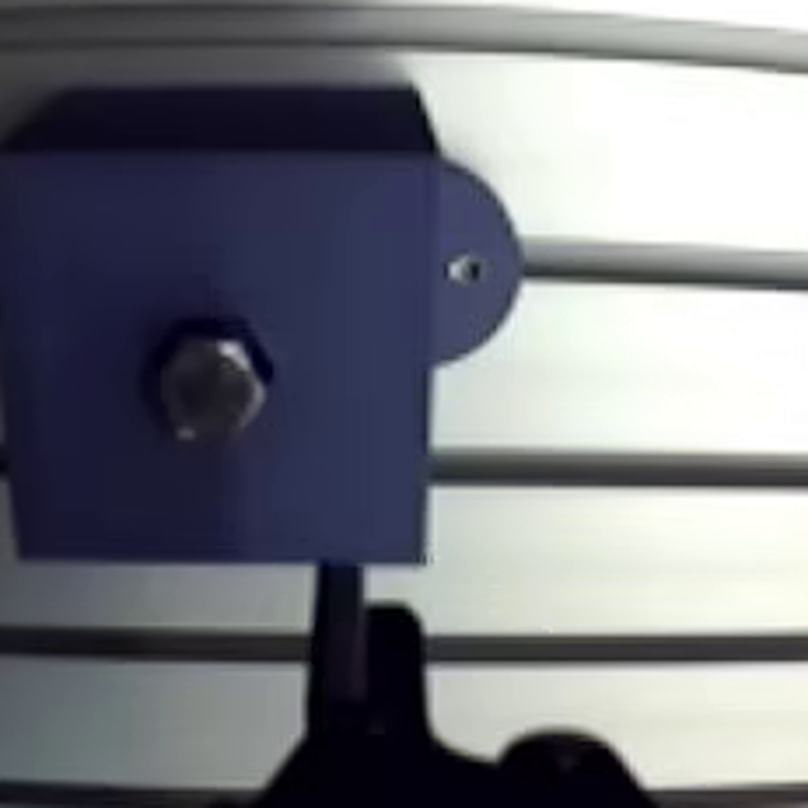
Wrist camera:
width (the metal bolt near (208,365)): 2cm
